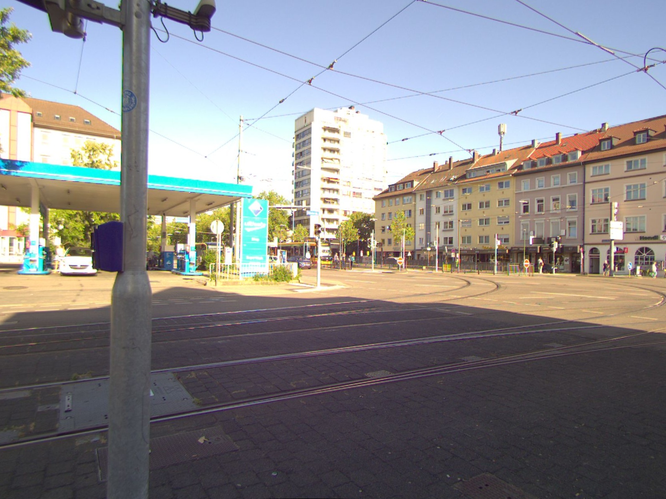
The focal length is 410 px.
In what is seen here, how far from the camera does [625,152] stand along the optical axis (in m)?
52.5

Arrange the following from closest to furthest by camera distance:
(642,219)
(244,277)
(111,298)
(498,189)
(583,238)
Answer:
1. (111,298)
2. (244,277)
3. (642,219)
4. (583,238)
5. (498,189)

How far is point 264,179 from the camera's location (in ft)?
107

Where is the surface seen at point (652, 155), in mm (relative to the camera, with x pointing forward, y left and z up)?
(50469, -37435, 10578)

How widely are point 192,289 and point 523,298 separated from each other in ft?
38.1

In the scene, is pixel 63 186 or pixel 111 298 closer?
pixel 111 298

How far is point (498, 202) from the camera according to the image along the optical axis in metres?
67.3

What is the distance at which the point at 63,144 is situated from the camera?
53.2 m

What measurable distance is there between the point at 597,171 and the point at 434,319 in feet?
190

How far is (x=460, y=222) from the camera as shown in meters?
73.5

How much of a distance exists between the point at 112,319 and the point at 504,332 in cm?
740

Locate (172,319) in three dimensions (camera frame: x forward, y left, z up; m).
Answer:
(7.81, 3.13, -1.33)

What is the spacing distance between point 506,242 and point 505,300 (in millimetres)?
57544

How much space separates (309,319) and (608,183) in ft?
193

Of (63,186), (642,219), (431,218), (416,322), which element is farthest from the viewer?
(431,218)

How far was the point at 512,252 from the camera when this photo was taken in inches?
2561

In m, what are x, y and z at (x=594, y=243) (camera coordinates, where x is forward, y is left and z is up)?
(55.52, -34.02, 0.70)

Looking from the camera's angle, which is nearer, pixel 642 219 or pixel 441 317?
pixel 441 317

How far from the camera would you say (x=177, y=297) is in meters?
12.9

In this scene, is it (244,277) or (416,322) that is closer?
(416,322)

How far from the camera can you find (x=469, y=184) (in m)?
71.7

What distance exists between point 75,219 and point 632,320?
45854 mm

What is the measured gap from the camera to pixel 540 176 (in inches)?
2422
